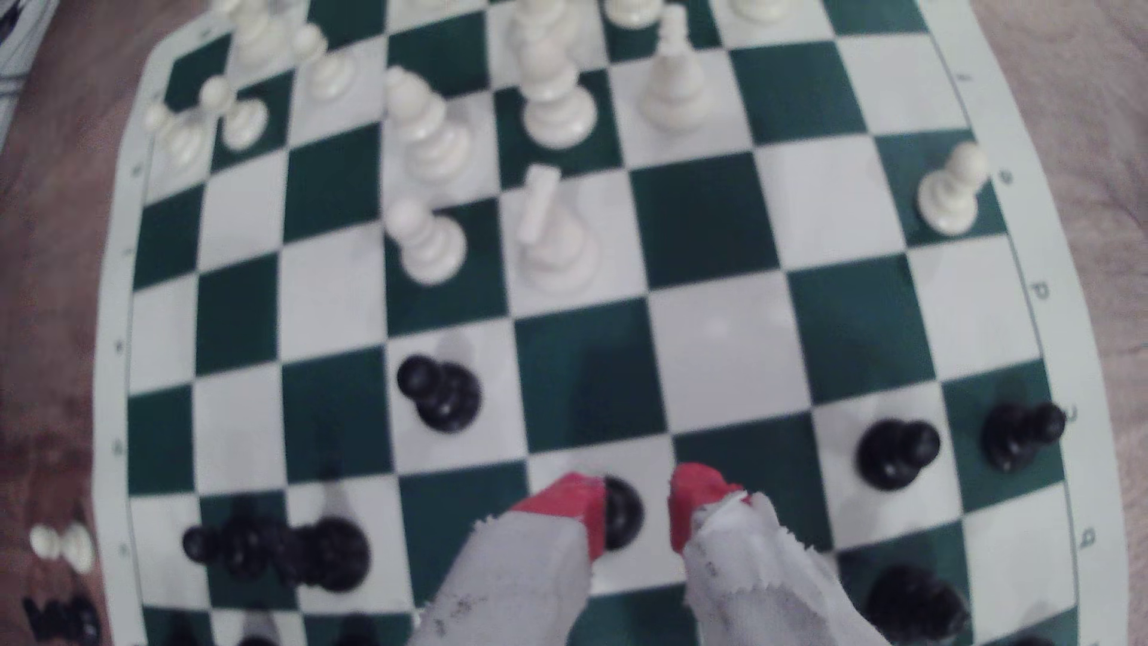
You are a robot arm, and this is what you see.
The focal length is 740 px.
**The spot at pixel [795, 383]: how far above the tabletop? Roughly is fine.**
around 0 cm

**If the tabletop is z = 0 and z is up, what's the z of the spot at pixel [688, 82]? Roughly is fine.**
around 2 cm

